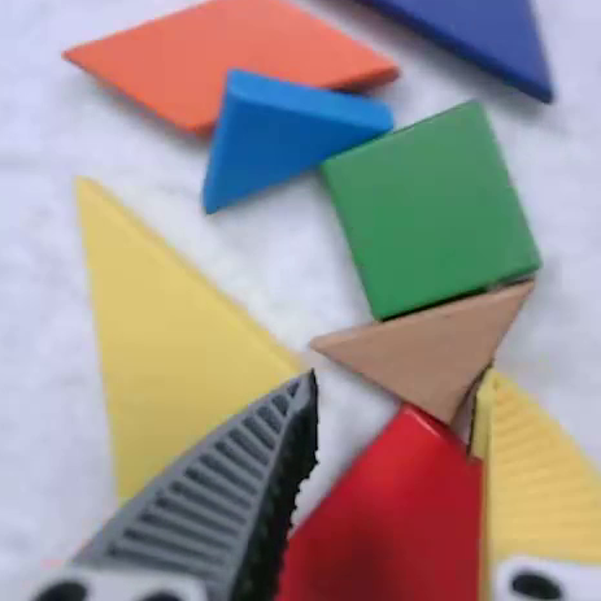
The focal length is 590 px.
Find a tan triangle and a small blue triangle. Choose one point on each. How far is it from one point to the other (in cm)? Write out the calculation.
Tan triangle: at (422, 353), depth: about 12.3 cm
Small blue triangle: at (275, 140), depth: about 12.4 cm
Difference in the image plane: about 5.4 cm
Depth difference = 12.4 - 12.3 = 0.1 cm
Distance = sqrt(difference in the image plane^2 + depth difference^2) = sqrt(5.4^2 + 0.1^2) = 5.4 cm
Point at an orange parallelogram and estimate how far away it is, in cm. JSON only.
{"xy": [227, 56], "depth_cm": 12.9}
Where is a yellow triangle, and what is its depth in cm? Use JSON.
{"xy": [164, 340], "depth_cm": 13.8}
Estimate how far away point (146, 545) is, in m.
0.086
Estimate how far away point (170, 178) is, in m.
0.138
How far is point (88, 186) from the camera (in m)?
0.138
